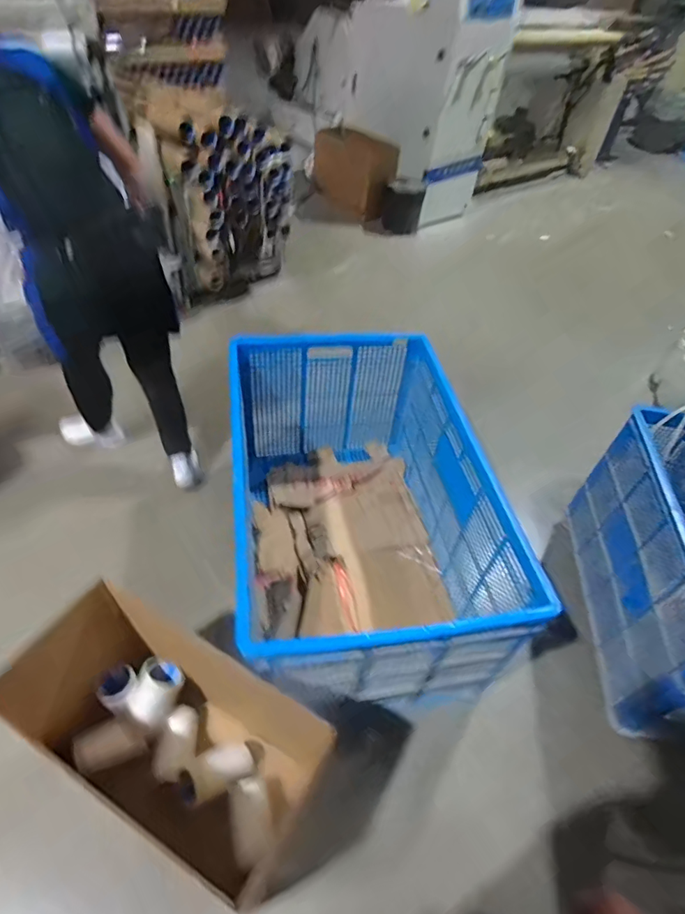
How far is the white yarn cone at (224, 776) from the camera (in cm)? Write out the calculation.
Edge pixels: (177, 790), (263, 747)
True span ≈ 22.5 cm
Apparent span = sqrt((263 - 177)^2 + (790 - 747)^2) = 96 px
Focal length ≈ 490 px
Depth = focal length * true span / apparent span = 490 * 22.5 / 96 = 114.8 cm
